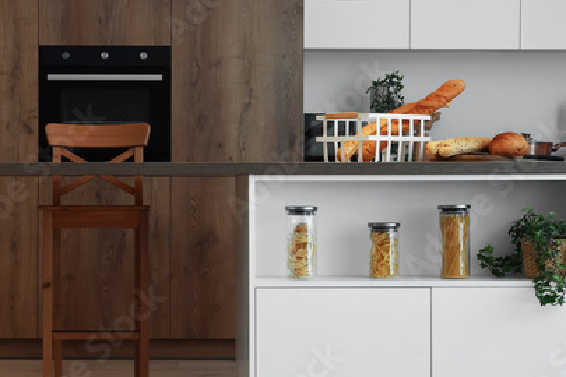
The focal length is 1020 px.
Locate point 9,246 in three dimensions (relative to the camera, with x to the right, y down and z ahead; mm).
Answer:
(-1254, 267, 4585)

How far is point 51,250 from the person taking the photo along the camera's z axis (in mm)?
3347

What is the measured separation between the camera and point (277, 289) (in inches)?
119

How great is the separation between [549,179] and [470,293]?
1.49 feet

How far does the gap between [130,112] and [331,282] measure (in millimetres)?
1944

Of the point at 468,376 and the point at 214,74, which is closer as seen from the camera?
the point at 468,376

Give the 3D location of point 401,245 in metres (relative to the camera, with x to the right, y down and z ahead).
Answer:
(0.37, 0.18, 3.31)

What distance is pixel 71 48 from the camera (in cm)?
463

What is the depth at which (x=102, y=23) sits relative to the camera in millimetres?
4651

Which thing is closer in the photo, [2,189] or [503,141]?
[503,141]

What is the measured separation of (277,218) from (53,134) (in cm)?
81

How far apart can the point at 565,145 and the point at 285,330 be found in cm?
262

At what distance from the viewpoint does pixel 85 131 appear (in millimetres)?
3338

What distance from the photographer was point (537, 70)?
17.6 feet

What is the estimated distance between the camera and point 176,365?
15.0ft

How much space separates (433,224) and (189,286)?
1683 millimetres

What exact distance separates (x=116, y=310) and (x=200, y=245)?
490mm

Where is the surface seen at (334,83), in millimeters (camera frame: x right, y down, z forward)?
(253, -532, 5234)

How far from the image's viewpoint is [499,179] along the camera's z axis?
10.6 feet

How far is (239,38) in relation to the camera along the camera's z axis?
15.5ft

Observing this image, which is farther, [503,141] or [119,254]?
[119,254]
